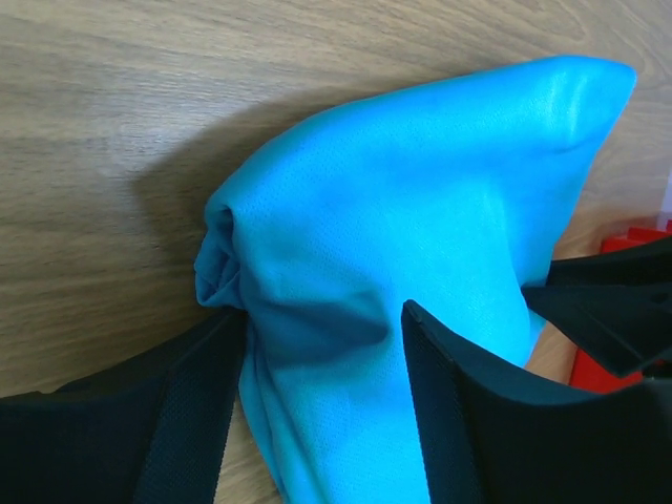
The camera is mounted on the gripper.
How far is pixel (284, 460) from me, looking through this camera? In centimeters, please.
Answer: about 14.8cm
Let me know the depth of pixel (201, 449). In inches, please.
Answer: about 3.9in
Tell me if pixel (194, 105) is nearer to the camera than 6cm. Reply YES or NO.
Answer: NO
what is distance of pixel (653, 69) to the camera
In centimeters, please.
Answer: about 39.4cm
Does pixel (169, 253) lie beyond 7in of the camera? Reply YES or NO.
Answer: NO
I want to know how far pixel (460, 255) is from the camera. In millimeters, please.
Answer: about 190mm
